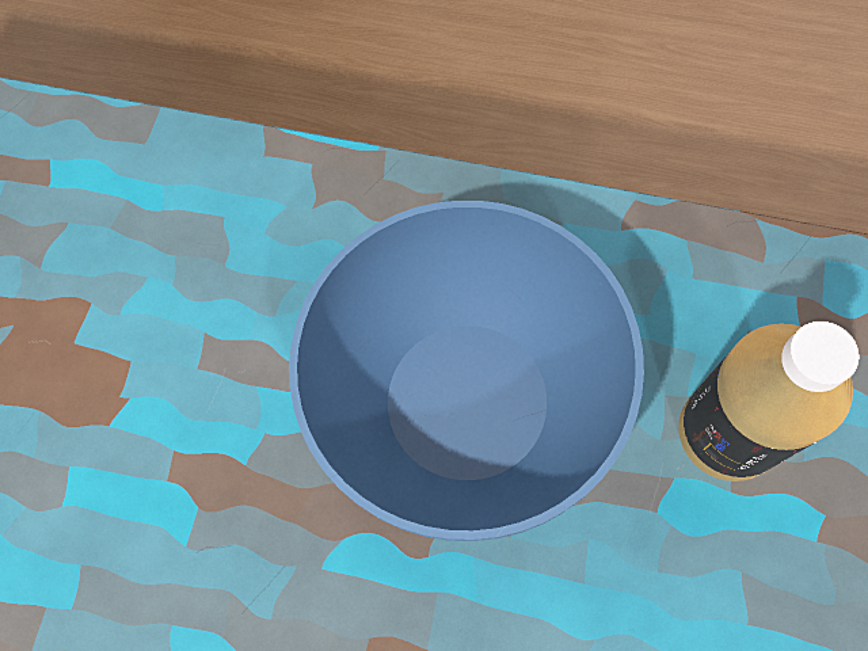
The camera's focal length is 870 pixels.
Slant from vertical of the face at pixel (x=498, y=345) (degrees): 90
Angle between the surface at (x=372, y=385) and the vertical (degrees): 42
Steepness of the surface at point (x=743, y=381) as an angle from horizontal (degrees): 60
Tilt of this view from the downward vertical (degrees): 20
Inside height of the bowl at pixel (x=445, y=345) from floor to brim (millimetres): 90
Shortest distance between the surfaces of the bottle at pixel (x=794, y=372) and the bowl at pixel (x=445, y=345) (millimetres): 38
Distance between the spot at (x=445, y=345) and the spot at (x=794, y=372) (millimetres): 233
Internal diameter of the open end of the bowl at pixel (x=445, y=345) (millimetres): 183
